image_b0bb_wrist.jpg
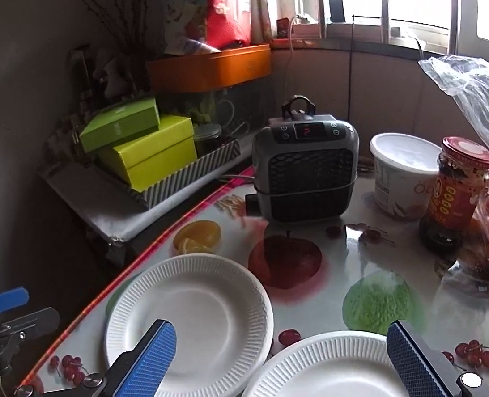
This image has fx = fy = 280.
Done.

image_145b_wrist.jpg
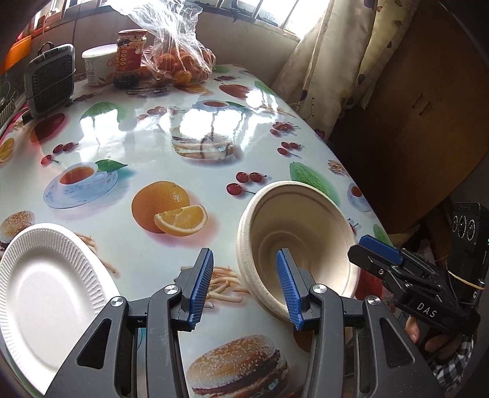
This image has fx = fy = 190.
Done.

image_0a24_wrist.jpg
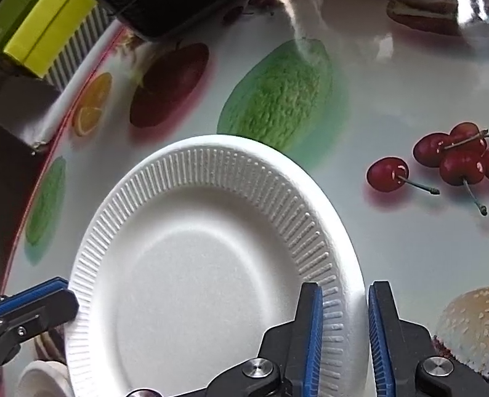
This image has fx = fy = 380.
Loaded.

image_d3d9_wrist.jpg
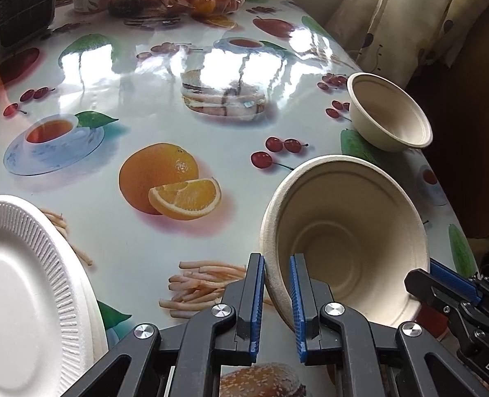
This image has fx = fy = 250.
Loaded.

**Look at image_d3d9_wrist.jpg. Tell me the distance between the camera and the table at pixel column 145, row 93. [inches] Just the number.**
8.9

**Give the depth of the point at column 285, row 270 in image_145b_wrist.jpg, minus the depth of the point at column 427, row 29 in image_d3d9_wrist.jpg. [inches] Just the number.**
-10.8

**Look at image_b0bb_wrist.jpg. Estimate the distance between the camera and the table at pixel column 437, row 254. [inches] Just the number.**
10.7

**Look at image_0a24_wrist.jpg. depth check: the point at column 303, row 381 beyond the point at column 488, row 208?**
no

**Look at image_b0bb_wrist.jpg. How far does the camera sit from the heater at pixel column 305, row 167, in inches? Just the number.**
11.3

